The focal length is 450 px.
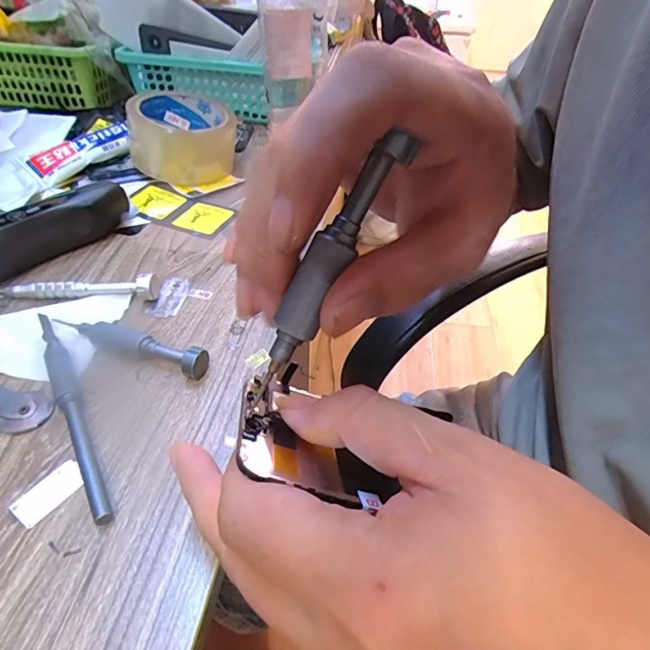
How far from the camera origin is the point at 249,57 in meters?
0.486

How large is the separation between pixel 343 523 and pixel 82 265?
0.314 meters

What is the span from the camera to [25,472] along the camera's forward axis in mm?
221

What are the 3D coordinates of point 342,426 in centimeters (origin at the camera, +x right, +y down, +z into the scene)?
(0.6, 3.3, 14.6)

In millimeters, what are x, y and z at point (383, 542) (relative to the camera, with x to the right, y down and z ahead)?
(14, 51, 106)

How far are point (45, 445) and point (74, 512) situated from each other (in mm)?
44

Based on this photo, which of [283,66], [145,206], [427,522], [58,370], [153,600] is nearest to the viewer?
[427,522]

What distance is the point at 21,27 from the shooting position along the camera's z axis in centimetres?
52.3

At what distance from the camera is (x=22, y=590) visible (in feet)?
0.604

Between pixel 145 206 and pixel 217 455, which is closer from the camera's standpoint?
pixel 217 455

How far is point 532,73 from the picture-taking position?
1.029ft

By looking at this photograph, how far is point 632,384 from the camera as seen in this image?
0.758ft

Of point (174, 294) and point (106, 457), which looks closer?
point (106, 457)

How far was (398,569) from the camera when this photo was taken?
100mm

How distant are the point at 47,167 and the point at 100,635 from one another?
0.400m

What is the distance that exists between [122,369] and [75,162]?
27.1 cm

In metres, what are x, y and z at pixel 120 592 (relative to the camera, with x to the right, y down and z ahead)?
(-0.084, 0.110, 0.185)

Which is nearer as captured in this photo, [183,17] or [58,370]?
[58,370]

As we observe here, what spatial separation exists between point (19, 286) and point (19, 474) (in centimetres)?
14.4

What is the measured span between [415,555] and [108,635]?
0.144m

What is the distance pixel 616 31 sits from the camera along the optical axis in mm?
233

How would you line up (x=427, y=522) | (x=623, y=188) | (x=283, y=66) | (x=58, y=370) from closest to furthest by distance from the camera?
(x=427, y=522) → (x=623, y=188) → (x=58, y=370) → (x=283, y=66)

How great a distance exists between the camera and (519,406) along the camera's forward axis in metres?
0.339
